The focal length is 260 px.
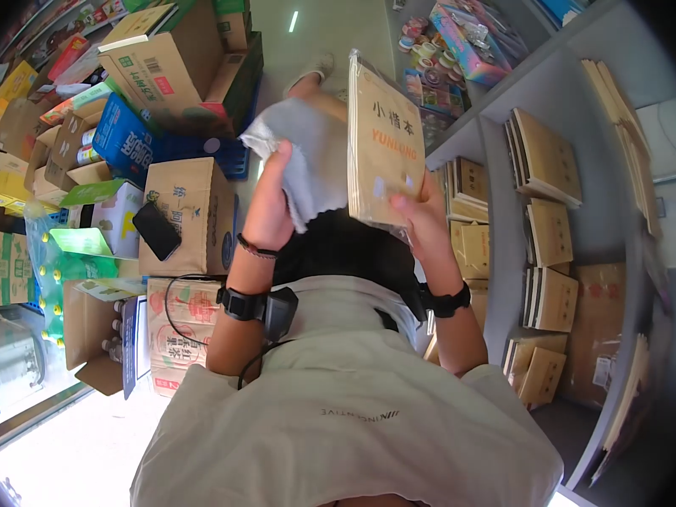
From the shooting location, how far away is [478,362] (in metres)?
0.347

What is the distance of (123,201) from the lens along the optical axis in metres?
0.468

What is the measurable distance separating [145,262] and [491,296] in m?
0.788

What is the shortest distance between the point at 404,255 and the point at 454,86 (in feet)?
3.714

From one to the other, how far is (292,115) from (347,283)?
26.1 centimetres

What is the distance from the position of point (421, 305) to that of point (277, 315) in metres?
0.216

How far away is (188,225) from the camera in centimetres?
53.4

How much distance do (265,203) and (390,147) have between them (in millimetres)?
143

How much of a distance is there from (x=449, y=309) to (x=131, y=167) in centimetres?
97.2

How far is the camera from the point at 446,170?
0.815 meters

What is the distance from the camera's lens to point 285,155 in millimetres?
222

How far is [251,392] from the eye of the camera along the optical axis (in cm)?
24.9

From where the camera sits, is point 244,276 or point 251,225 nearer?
point 251,225

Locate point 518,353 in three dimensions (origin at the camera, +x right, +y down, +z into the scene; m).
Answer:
(0.375, 0.202, 0.412)

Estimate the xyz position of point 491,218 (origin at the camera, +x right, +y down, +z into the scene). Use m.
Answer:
(0.326, -0.076, 0.478)

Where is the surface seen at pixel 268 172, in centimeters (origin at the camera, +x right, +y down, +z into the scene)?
(-6.4, -7.5, 22.7)

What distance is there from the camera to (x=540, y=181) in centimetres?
40.9

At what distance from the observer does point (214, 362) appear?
1.017 feet

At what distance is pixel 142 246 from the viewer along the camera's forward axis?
0.501 meters
